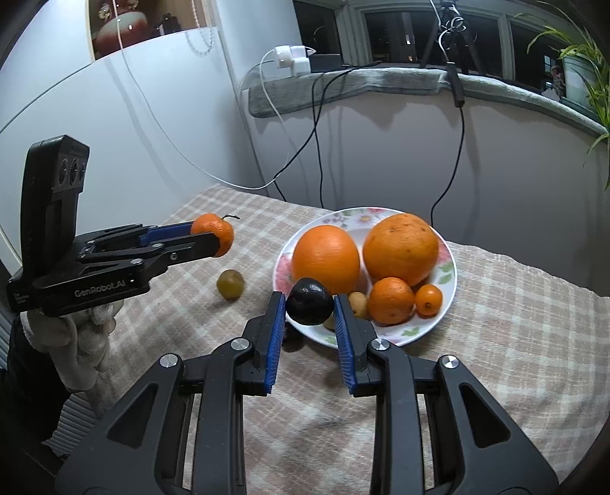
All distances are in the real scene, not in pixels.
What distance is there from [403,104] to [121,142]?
509 mm

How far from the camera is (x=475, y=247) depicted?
238 millimetres

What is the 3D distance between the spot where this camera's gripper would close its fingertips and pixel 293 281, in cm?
10.1

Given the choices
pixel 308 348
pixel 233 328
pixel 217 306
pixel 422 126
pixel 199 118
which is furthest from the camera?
pixel 199 118

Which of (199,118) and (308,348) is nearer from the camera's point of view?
(308,348)

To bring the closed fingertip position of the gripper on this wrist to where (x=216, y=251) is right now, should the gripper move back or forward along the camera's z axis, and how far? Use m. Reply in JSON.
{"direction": "forward", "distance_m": 0.040}

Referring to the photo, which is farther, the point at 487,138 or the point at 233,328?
the point at 487,138

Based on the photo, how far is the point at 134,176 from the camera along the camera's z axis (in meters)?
0.361

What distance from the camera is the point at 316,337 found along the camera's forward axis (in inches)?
6.57

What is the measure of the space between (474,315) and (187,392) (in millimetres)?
236

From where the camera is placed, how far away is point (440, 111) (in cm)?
27.8

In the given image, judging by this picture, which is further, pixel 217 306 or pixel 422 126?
pixel 422 126

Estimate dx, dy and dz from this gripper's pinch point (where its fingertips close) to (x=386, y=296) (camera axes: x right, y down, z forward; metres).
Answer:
(0.060, 0.007, 0.040)

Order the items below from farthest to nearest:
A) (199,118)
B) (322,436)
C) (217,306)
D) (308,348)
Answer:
(199,118) → (217,306) → (308,348) → (322,436)

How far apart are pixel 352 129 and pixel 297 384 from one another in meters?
0.409

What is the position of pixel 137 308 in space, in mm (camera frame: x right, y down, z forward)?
(-240, 97, 260)

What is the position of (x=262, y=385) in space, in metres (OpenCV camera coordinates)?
(-0.014, 0.046, 0.063)

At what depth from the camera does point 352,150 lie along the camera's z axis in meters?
0.426

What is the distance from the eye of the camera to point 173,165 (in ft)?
1.406

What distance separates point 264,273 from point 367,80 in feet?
1.076

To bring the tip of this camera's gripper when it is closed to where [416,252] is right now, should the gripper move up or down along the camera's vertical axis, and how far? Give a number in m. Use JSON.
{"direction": "up", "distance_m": 0.026}

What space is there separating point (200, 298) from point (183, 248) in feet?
0.470

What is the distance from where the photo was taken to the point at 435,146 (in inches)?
12.68

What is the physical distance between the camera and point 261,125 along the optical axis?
20.40 inches

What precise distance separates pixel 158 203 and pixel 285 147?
0.318 m

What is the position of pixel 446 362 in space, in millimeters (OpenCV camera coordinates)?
(48, 42, 62)

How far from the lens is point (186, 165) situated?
455mm
